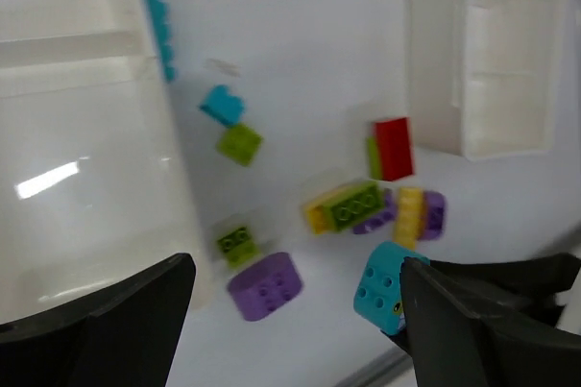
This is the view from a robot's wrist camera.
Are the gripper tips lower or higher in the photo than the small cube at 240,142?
lower
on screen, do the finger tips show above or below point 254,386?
above
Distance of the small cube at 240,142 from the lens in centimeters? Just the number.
34.7
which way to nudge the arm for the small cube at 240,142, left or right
left
